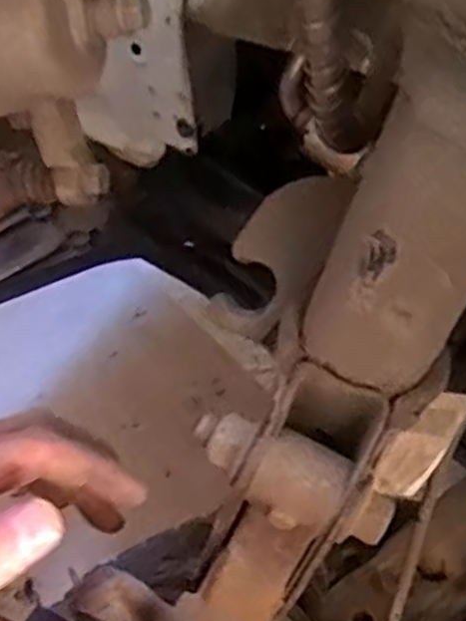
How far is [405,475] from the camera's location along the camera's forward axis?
0.301 m

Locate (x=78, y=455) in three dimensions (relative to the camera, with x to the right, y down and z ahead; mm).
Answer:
(-56, 53, 264)

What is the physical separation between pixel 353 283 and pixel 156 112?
1.195 ft

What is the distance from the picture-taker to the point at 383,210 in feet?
0.728

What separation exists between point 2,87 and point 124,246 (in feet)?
1.186

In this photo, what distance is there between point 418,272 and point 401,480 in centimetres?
11.1

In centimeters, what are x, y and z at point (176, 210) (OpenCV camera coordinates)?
(-5.5, -9.1, 70.6)

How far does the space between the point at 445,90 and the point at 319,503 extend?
0.395ft

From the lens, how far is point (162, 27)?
0.503 m

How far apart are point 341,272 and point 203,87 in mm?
338

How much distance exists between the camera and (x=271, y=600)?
25.1 cm

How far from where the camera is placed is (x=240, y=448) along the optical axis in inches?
9.34

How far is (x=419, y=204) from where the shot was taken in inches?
8.42

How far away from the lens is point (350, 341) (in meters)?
0.247

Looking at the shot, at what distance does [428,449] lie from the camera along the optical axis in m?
0.290

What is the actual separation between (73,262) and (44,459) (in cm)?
39.7

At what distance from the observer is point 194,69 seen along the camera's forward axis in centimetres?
52.2

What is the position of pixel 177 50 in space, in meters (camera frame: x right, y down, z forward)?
(-0.038, -0.170, 0.506)
